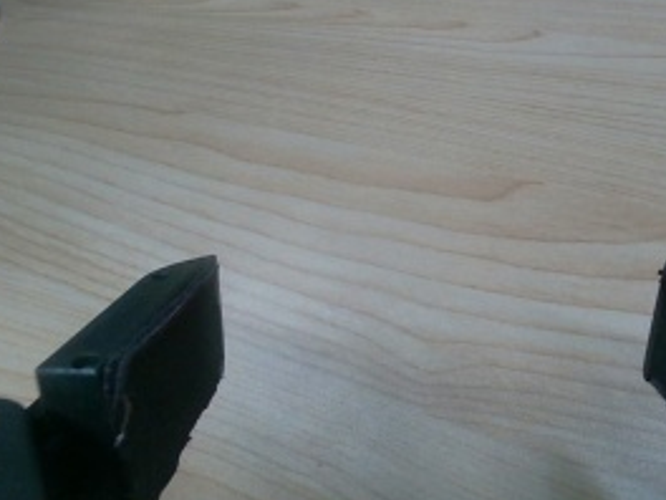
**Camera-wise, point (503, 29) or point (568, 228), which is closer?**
point (568, 228)

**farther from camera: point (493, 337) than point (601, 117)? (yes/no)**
no

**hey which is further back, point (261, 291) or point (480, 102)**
point (480, 102)

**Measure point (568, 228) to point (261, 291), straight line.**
9.0 cm

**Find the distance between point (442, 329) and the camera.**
13.7 cm

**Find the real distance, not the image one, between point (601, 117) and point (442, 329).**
10.7 cm

